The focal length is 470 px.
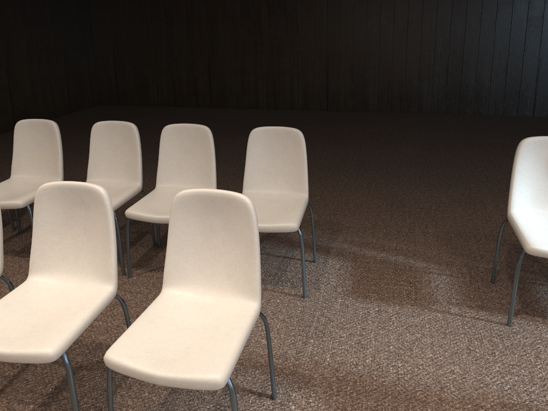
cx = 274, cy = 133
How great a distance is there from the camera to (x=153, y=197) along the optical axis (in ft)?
9.91

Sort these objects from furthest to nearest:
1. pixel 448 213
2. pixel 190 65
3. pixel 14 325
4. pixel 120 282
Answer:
pixel 190 65 > pixel 448 213 > pixel 120 282 > pixel 14 325

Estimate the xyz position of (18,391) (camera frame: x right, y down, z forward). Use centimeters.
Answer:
(-113, 114, 207)

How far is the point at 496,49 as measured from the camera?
718cm

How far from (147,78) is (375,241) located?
651 cm

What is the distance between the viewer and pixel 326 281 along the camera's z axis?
287cm

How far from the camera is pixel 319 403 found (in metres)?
1.97

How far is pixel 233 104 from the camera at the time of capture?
8.49 metres

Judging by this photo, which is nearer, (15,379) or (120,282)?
(15,379)

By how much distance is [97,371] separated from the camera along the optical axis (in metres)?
2.17

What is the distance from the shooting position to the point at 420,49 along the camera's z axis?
294 inches

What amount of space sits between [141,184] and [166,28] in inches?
228

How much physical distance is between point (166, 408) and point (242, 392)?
32 cm

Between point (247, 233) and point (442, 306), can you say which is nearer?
point (247, 233)

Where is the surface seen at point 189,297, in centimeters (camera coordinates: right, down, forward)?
(-35, 68, 193)

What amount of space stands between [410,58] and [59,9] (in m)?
5.96

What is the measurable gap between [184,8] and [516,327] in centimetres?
727

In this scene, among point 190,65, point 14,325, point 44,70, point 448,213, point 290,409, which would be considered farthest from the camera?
point 190,65

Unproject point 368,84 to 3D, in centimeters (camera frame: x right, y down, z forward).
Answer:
(157, -80, 780)

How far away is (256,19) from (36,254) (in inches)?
255

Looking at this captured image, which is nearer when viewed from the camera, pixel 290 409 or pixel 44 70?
pixel 290 409

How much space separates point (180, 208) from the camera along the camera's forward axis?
194 cm

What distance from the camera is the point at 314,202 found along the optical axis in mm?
4100
